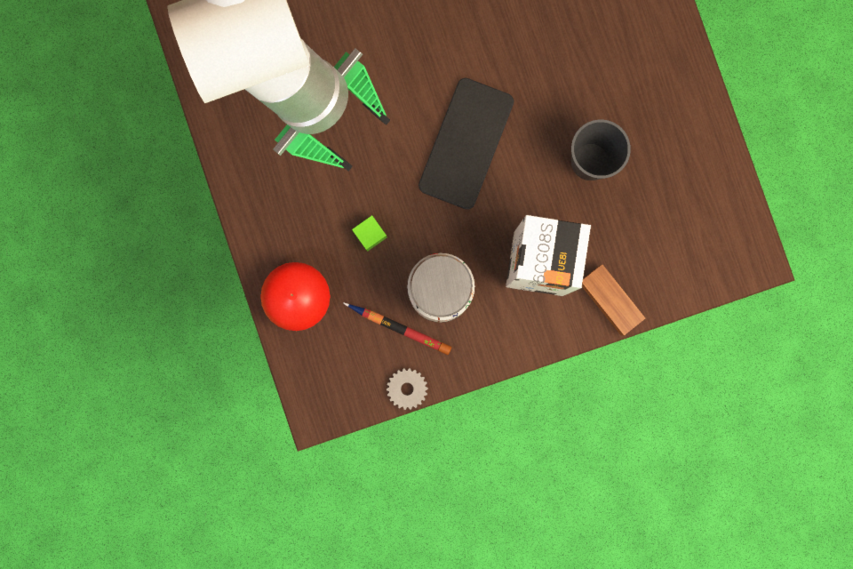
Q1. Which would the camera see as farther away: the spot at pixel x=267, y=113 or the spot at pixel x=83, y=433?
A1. spot at pixel x=83, y=433

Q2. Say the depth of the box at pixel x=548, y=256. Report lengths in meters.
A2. 1.44

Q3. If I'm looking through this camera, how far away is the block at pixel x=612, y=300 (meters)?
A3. 1.62

